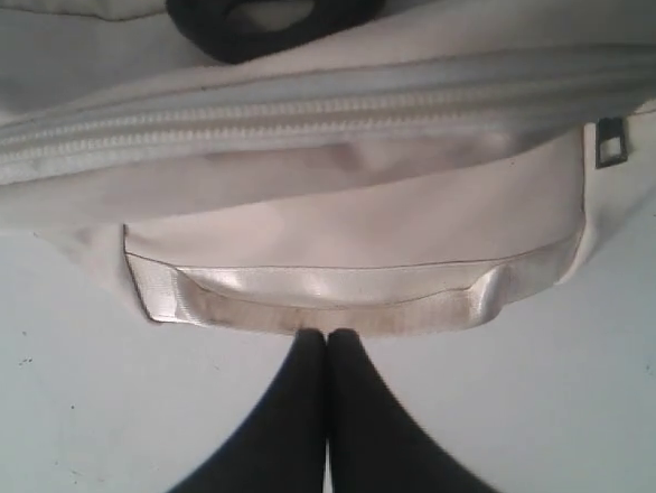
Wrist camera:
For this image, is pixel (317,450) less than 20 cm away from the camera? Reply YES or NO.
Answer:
YES
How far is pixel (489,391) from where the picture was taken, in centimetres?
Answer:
25.1 cm
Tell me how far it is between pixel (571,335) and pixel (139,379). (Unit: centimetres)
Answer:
20.6 cm
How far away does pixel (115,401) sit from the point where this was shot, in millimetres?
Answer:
284 mm
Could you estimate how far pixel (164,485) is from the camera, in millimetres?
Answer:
277 mm
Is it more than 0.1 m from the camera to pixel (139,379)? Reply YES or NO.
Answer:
YES
